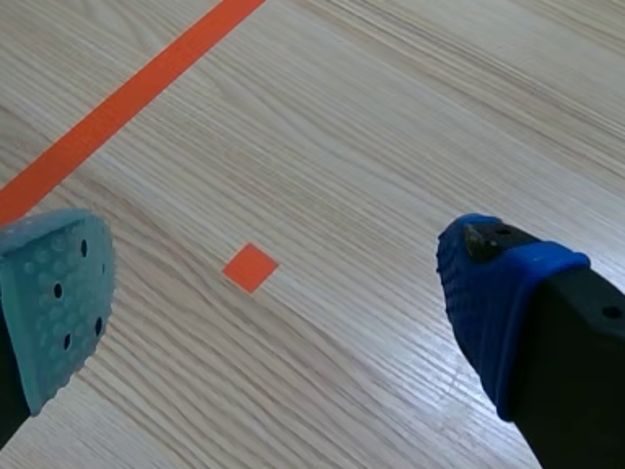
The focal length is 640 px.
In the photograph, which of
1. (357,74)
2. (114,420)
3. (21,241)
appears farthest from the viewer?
(357,74)

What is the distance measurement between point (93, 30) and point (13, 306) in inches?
12.28

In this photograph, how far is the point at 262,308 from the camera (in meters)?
0.297

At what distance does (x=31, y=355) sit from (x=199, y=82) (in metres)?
0.271

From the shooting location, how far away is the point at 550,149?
1.132 ft

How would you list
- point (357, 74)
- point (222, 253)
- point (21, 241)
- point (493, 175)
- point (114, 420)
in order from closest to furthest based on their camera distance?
point (21, 241) < point (114, 420) < point (222, 253) < point (493, 175) < point (357, 74)

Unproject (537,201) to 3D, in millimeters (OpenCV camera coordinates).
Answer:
(118, -18, 329)

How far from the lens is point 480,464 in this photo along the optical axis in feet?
0.877

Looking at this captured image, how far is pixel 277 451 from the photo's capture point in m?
0.268

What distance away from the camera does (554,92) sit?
0.364 m

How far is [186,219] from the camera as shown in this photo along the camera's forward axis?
31.8 cm

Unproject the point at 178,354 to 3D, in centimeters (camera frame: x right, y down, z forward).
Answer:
(-6.0, 5.3, 28.7)

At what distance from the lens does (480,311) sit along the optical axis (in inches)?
4.65

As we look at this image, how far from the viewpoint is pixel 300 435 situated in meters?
0.271

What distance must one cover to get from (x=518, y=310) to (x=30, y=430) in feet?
0.765

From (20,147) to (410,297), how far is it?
21.5cm

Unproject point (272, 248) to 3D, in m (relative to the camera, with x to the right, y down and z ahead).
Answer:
(-0.019, 0.007, 0.312)

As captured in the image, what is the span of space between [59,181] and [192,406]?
13.6cm

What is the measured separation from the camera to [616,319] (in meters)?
0.091

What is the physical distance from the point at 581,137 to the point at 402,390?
179mm

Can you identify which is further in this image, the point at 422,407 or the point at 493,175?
the point at 493,175

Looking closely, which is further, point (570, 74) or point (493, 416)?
point (570, 74)

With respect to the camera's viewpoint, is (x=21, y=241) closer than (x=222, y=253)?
Yes
